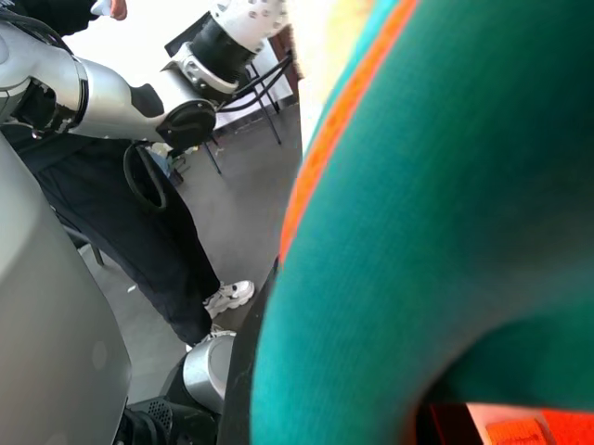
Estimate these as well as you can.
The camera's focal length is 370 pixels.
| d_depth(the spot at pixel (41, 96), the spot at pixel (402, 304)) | 21.7 centimetres |
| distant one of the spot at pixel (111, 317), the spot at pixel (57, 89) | The spot at pixel (57, 89) |
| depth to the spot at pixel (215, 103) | 36.2 centimetres |
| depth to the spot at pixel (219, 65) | 33.9 centimetres |
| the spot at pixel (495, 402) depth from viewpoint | 6.2 centimetres |
